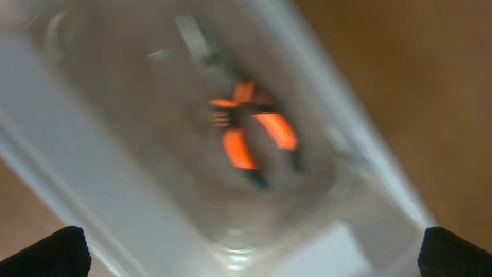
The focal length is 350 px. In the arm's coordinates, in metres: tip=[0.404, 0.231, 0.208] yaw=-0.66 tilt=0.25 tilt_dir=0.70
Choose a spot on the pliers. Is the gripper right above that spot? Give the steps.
Pliers: at (242, 97)
Spot straight below the gripper: (241, 112)
Error right in the picture ≈ 0.001 m
Error up in the picture ≈ 0.013 m
Picture right, in the arm's axes = (cos(yaw), sin(yaw)) = (cos(-0.66), sin(-0.66)) = (0.790, -0.613)
Picture up, in the arm's axes = (-sin(yaw), cos(yaw)) = (0.613, 0.790)
Move = error right · picture right + error up · picture up = 0.001 · (0.790, -0.613) + 0.013 · (0.613, 0.790) = (0.009, 0.010) m
Target = tip + move = (0.404, 0.231) + (0.009, 0.010) = (0.413, 0.241) m
Length of the move = √(0.009² + 0.010²) = 0.013 m
Lined up (within 0.02 m)? 0.013 < 0.02, so yes
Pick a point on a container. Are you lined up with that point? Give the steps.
Container: at (56, 55)
Spot straight below the gripper: (241, 112)
Error right in the picture ≈ -0.160 m
Error up in the picture ≈ 0.050 m
Picture right, in the arm's axes = (cos(yaw), sin(yaw)) = (cos(-0.66), sin(-0.66)) = (0.790, -0.613)
Picture up, in the arm's axes = (-sin(yaw), cos(yaw)) = (0.613, 0.790)
Move = error right · picture right + error up · picture up = -0.160 · (0.790, -0.613) + 0.050 · (0.613, 0.790) = (-0.096, 0.138) m
Target = tip + move = (0.404, 0.231) + (-0.096, 0.138) = (0.308, 0.369) m
Length of the move = √((-0.096)² + 0.138²) = 0.168 m
Lined up (within 0.02 m)? 0.168 ≥ 0.02, so no
